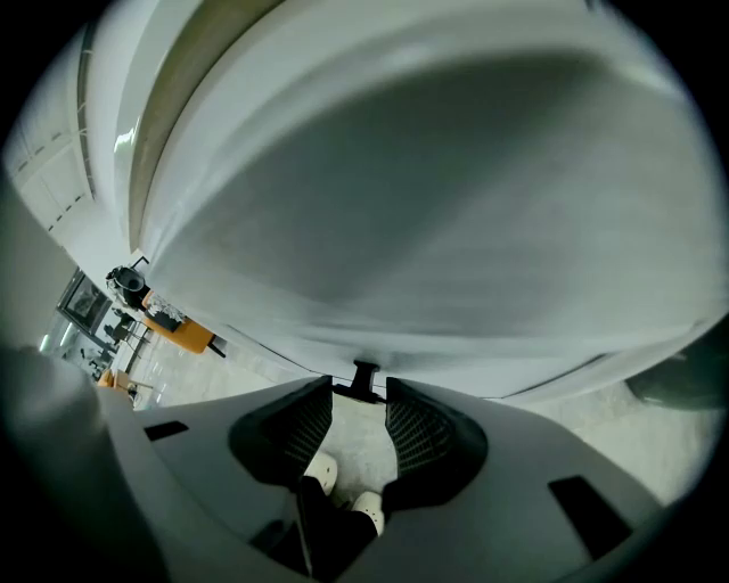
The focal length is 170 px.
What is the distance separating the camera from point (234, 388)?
792 millimetres

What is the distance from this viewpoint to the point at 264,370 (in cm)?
80.3

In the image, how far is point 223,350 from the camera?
92.2 centimetres
